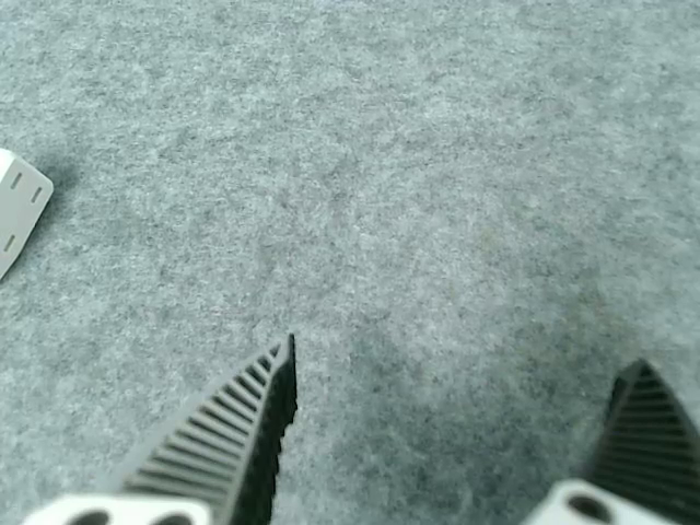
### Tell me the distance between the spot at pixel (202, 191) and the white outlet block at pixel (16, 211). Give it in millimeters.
71 millimeters

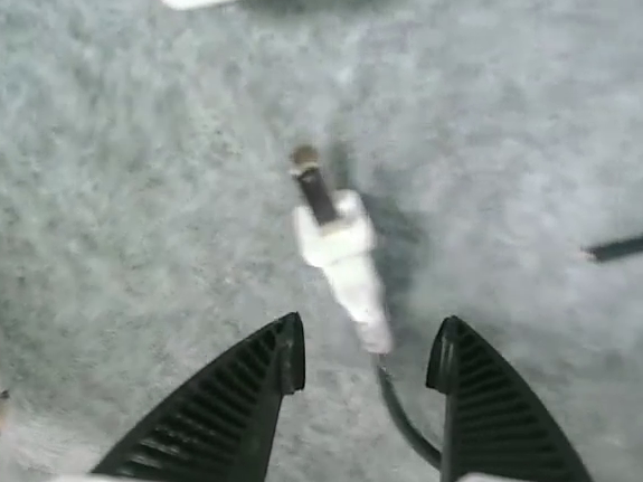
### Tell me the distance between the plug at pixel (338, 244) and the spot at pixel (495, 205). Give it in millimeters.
35 millimeters

